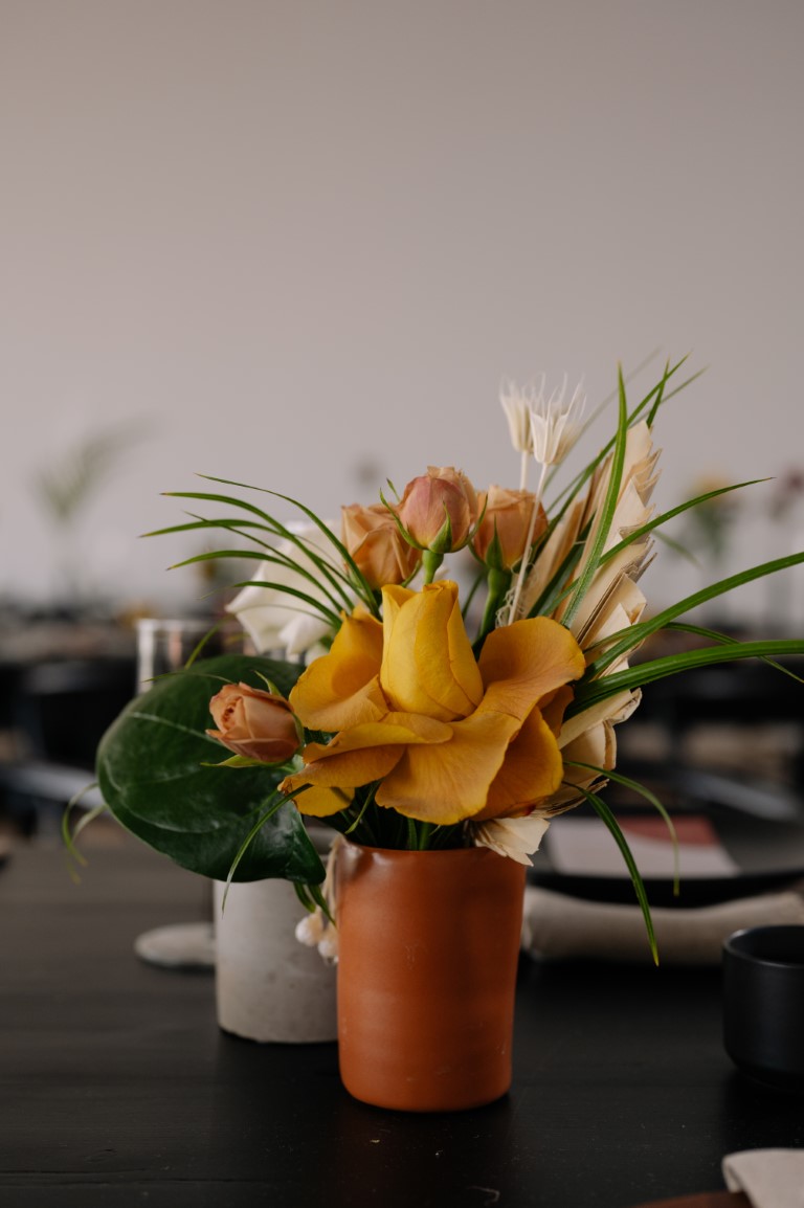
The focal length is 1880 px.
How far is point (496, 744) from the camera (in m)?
0.801
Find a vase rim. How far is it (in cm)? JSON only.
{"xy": [420, 853], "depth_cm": 86.0}
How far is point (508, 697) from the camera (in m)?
0.815
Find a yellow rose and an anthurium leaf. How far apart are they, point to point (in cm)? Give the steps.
Yellow rose: at (438, 711), depth: about 81.1 cm
Anthurium leaf: at (201, 790), depth: about 89.3 cm
Offset across the image: about 11.9 cm
Depth offset = 89.3 - 81.1 = 8.2 cm
Total distance = sqrt(offset across the image^2 + depth offset^2) = sqrt(11.9^2 + 8.2^2) = 14.5 cm
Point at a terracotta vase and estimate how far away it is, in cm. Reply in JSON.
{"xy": [427, 977], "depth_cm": 86.6}
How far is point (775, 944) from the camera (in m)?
0.959
